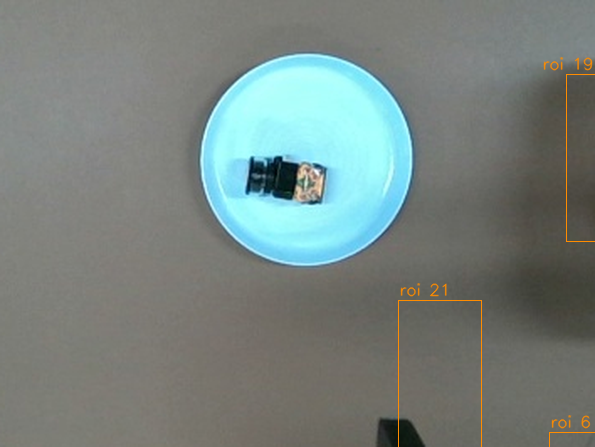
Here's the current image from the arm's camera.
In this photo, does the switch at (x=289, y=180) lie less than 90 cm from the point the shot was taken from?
yes
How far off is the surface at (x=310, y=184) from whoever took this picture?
The camera sees the surface at (x=310, y=184) at a depth of 56.7 cm.
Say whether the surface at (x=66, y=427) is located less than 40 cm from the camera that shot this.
no
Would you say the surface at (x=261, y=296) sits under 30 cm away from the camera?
no
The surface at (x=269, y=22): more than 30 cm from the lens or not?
yes
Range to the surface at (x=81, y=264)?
Seen from the camera, the surface at (x=81, y=264) lies at a depth of 58.3 cm.
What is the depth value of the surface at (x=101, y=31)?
The camera is separated from the surface at (x=101, y=31) by 56.1 cm.
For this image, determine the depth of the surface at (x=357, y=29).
In camera coordinates, the surface at (x=357, y=29) has a depth of 58.8 cm.
